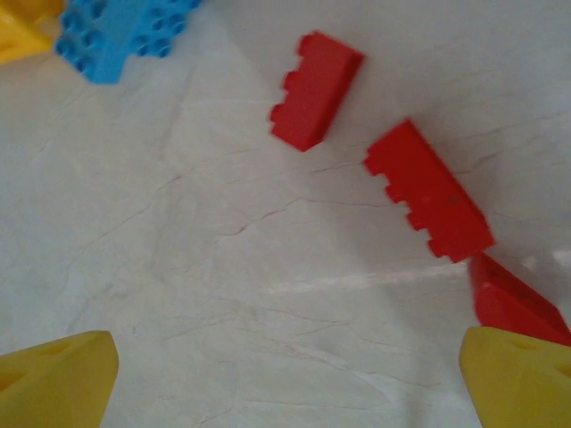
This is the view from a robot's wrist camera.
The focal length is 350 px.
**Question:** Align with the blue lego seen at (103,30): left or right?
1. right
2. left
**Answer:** 2.

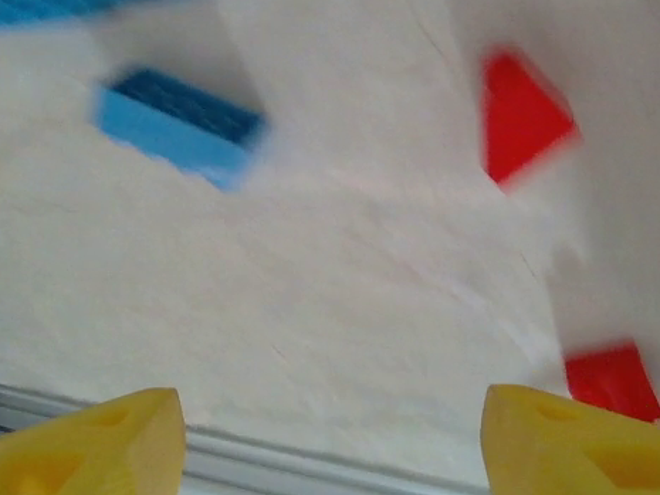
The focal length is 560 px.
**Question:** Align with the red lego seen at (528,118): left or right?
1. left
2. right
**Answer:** 2.

